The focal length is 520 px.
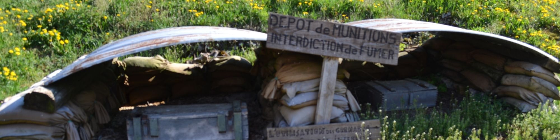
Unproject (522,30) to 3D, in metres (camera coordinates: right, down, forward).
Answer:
(4.54, -0.74, 9.68)

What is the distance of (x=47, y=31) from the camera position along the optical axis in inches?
352

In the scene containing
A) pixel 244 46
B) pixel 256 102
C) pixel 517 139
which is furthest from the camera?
pixel 244 46

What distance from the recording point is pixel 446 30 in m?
5.55

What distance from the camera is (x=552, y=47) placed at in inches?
354

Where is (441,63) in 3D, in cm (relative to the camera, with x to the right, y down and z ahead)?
(235, -10, 750)

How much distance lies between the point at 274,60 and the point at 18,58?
4579mm

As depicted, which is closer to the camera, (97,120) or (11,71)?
(97,120)

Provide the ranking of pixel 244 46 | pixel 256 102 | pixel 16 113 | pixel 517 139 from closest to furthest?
pixel 16 113
pixel 517 139
pixel 256 102
pixel 244 46

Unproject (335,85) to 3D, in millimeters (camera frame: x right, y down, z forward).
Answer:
(537, 149, 5031)

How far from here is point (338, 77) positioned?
549cm

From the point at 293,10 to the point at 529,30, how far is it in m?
4.44

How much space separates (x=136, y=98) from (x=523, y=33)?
7.08m

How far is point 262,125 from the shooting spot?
19.7 feet

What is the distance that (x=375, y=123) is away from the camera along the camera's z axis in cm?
529

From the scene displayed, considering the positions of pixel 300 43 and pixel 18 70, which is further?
pixel 18 70

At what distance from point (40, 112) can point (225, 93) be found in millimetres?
2793

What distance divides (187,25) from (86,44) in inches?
68.9

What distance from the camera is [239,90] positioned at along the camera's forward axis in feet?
23.2

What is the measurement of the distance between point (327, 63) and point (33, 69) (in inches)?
205

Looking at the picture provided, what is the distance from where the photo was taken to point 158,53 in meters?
8.64

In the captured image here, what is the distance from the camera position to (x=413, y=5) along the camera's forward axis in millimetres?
10531

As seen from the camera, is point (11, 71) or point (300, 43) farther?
point (11, 71)
